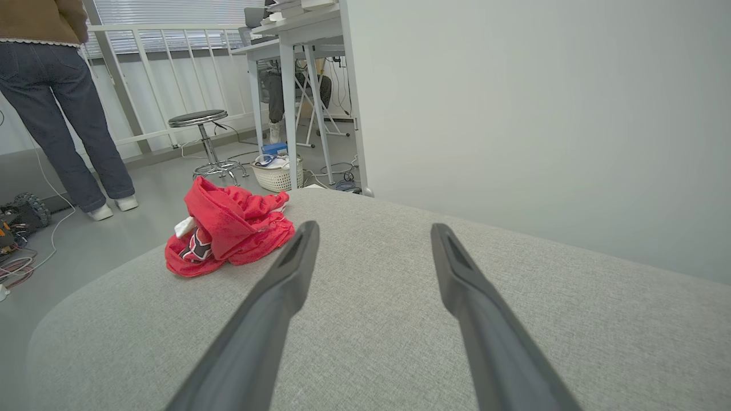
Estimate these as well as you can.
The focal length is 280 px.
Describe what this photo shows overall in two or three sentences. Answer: The two dark gray fingers of a gripper reach in over a light gray surface, with a crumpled red cloth lying near its far edge. Beyond it is a room with a person standing at the left, a round stool, a white railing, and a white desk with a basket and cables underneath. A plain pale panel fills much of the right side.
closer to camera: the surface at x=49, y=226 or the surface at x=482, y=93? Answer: The surface at x=482, y=93.
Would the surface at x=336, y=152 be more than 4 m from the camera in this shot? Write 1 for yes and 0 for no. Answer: 0
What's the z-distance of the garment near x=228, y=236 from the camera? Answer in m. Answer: Approximately 0.316 m.
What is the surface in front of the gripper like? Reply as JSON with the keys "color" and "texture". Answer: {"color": "light gray", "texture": "fabric-like, finely speckled"}
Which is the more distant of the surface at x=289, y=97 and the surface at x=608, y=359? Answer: The surface at x=289, y=97.
